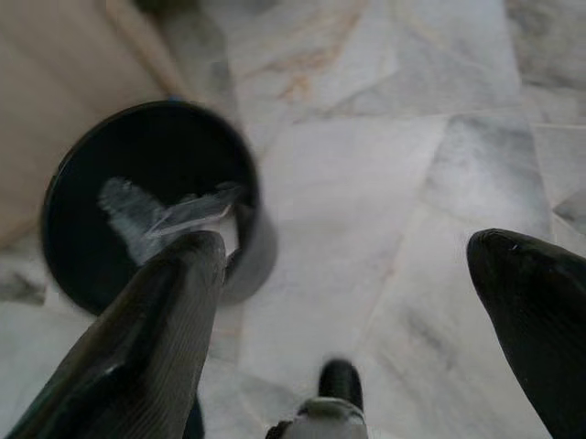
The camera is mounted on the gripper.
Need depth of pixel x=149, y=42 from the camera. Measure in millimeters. 513 mm
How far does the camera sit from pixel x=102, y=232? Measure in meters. 0.565 m
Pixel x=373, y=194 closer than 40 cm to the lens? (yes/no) no
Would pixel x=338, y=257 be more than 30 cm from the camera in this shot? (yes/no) yes
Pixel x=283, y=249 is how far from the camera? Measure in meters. 0.724 m
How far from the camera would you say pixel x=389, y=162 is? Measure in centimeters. 74.4 cm
